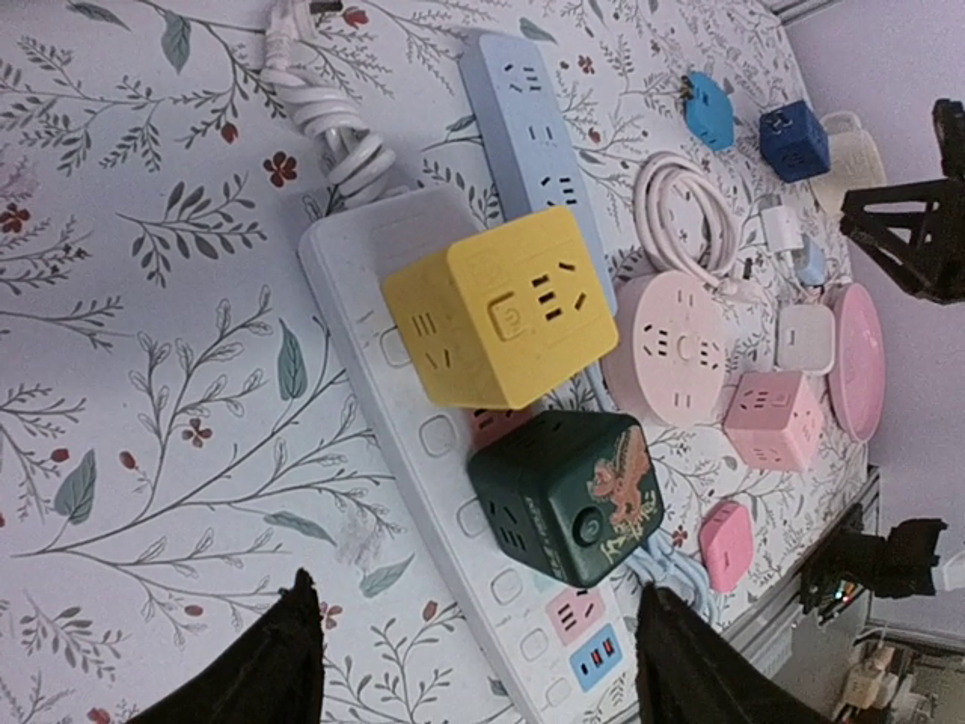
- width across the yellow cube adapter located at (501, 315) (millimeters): 79
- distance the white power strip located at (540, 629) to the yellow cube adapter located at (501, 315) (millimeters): 173
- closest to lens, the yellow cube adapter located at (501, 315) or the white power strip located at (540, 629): yellow cube adapter
